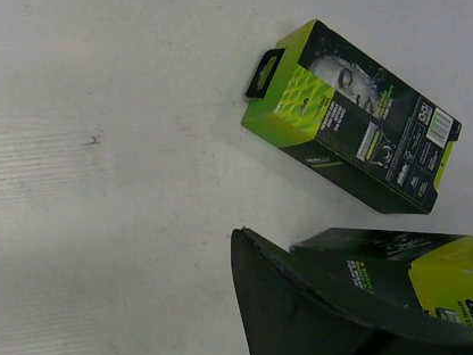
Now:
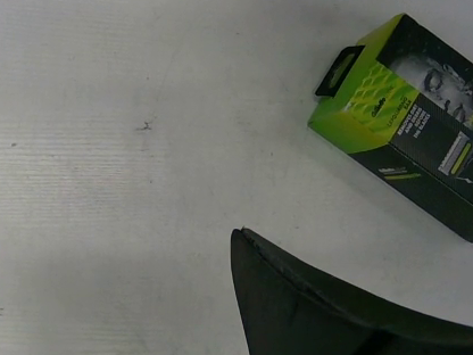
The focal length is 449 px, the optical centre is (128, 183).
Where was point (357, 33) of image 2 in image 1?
[275, 36]
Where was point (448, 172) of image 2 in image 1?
[364, 158]
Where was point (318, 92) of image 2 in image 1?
[248, 94]
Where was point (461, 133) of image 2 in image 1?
[371, 123]
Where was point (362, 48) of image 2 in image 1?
[282, 51]
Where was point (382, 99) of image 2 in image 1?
[306, 99]
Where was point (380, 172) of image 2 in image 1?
[307, 161]
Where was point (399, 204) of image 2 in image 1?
[325, 187]
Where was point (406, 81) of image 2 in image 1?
[324, 80]
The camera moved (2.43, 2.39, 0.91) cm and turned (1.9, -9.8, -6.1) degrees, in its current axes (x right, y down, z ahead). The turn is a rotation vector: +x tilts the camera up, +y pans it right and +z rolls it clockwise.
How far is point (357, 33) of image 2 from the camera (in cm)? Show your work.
Match in image 1: (275, 36)
Lens distortion: small
Without the rotation = (275, 36) rotated by (-1.9, 9.8, 6.1) degrees = (379, 63)
Shift in y = 63 - 33 = 30 px
Pixels from centre = 63 - 183 = -120 px
Depth = (focal length · move down - pixels from centre · move ahead) / shift = (449 · 2.39 - (-120) · 0.91) / 30 = (1073.11 - (-109.2)) / 30 = 1182.31 / 30 = 39.4 cm
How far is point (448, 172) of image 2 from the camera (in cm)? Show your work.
Match in image 1: (364, 158)
Lens distortion: too large to triangulate
Estimated depth ≈ 33.4 cm
